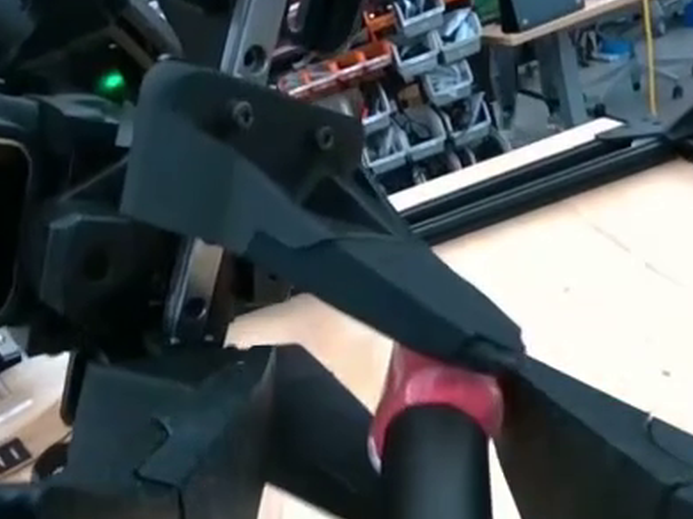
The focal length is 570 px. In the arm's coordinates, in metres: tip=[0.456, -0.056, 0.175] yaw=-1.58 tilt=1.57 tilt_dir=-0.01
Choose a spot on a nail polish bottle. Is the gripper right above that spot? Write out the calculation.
Nail polish bottle: pixel (433, 404)
Where the gripper would land: (377, 368)
Error right in the picture ≈ 0.008 m
Error up in the picture ≈ -0.020 m
Picture right, in the arm's axes = (cos(yaw), sin(yaw)) = (cos(-1.58), sin(-1.58)) = (-0.009, -1.000)
Picture up, in the arm's axes = (-sin(yaw), cos(yaw)) = (1.000, -0.009)
Move = error right × picture right + error up × picture up = 0.008 × (-0.009, -1.000) + (-0.020) × (1.000, -0.009) = (-0.020, -0.008) m
Target = tip + move = (0.456, -0.056) + (-0.020, -0.008) = (0.436, -0.064) m
Length of the move = √((-0.020)² + (-0.008)²) = 0.022 m
Lined up (within 0.02 m)? 0.022 ≥ 0.02, so no
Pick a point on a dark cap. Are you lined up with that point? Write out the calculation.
Dark cap: pixel (436, 493)
Where the gripper would land: (377, 368)
Error right in the picture ≈ 0.004 m
Error up in the picture ≈ -0.035 m
Picture right, in the arm's axes = (cos(yaw), sin(yaw)) = (cos(-1.58), sin(-1.58)) = (-0.009, -1.000)
Picture up, in the arm's axes = (-sin(yaw), cos(yaw)) = (1.000, -0.009)
Move = error right × picture right + error up × picture up = 0.004 × (-0.009, -1.000) + (-0.035) × (1.000, -0.009) = (-0.035, -0.004) m
Target = tip + move = (0.456, -0.056) + (-0.035, -0.004) = (0.421, -0.060) m
Length of the move = √((-0.035)² + (-0.004)²) = 0.035 m
Lined up (within 0.02 m)? 0.035 ≥ 0.02, so no
